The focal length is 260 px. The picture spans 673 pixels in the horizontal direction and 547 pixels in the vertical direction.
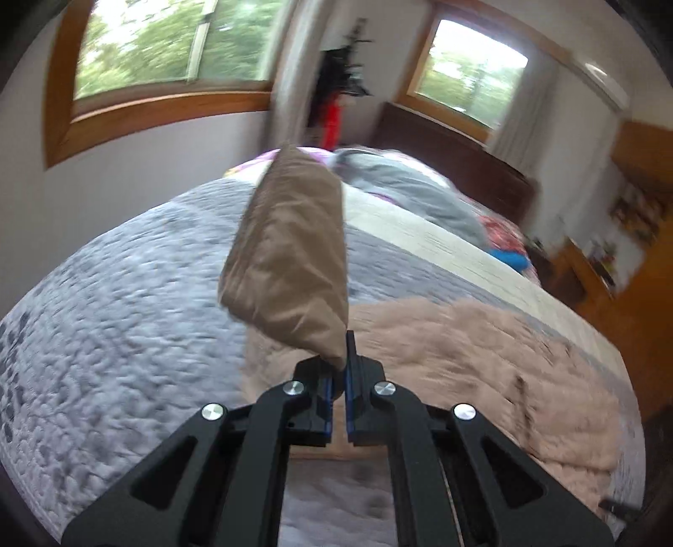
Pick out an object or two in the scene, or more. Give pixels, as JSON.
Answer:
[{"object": "jacket", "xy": [462, 358]}]

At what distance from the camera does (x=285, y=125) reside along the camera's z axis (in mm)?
1443

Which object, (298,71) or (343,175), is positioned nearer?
(343,175)

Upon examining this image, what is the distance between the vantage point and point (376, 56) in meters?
1.80

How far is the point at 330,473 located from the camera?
0.17 metres

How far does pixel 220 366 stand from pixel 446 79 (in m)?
2.87

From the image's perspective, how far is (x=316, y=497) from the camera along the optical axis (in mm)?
152

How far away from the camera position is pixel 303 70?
1252 millimetres

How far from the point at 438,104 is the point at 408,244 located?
2.34m

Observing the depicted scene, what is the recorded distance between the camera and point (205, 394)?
0.628ft

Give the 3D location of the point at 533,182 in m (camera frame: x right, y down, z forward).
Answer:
(1.980, -0.969, 1.963)

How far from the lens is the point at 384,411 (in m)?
0.07

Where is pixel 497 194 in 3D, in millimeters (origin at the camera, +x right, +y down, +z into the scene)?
(1583, -825, 2142)

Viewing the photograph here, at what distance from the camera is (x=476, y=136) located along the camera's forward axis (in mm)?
1998

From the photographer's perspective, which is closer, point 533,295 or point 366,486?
point 366,486

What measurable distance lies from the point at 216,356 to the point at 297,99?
1.71 metres

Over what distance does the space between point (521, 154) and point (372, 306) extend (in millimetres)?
2608
